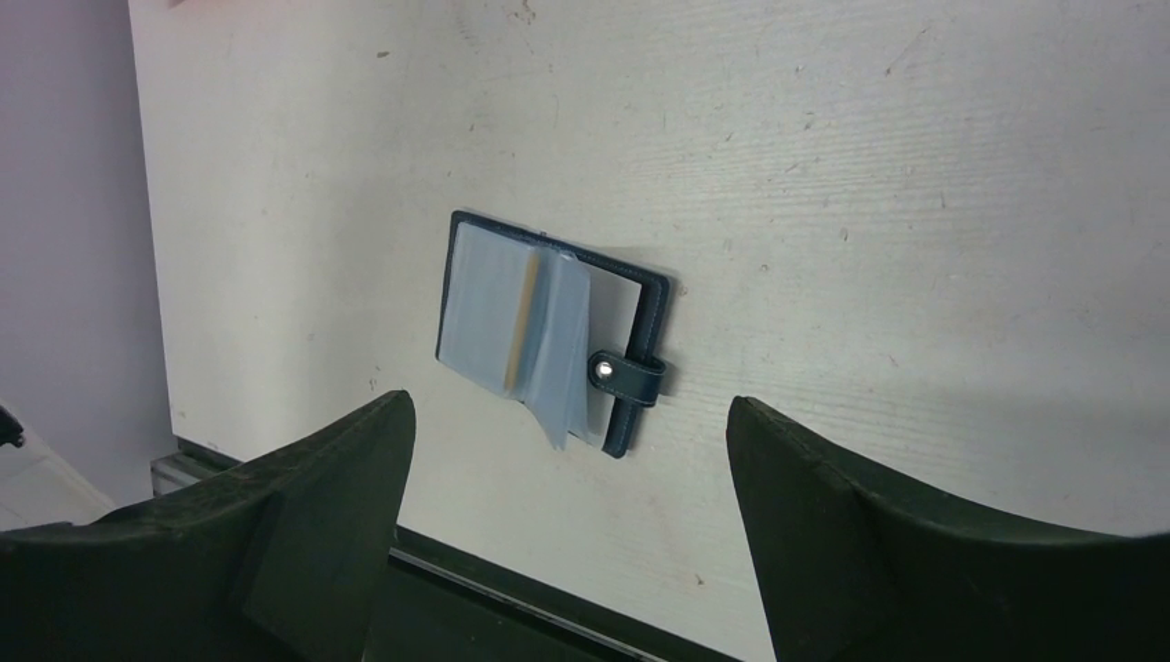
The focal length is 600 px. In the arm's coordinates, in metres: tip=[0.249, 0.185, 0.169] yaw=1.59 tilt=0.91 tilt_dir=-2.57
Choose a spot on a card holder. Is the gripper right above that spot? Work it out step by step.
Card holder: pixel (513, 320)
Going straight down, the gripper lands at: (768, 327)
Offset right in the image ≈ -0.146 m
Offset up in the image ≈ -0.005 m
Image right, in the arm's axes = (cos(yaw), sin(yaw)) = (cos(1.59), sin(1.59)) = (-0.019, 1.000)
Image up, in the arm's axes = (-sin(yaw), cos(yaw)) = (-1.000, -0.019)
Move = offset right × image right + offset up × image up = -0.146 × (-0.019, 1.000) + (-0.005) × (-1.000, -0.019) = (0.008, -0.146) m
Target = tip + move = (0.249, 0.185) + (0.008, -0.146) = (0.257, 0.039) m
Length of the move = √(0.008² + (-0.146)²) = 0.146 m
Lined up (within 0.02 m)? 0.146 ≥ 0.02, so no
